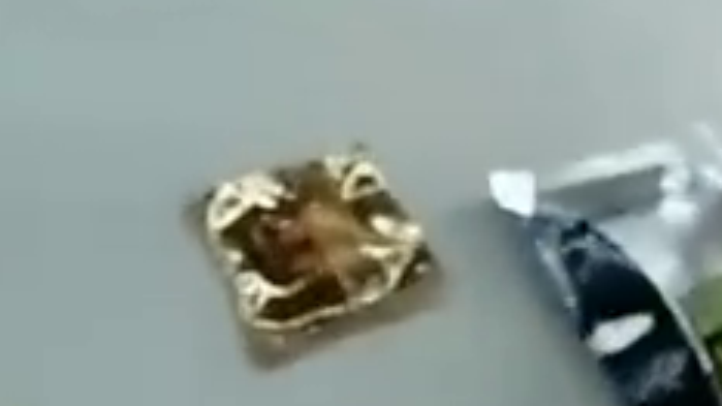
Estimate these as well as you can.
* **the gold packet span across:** 6.3 cm
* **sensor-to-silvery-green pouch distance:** 19.6 cm
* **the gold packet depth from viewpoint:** 20.3 cm
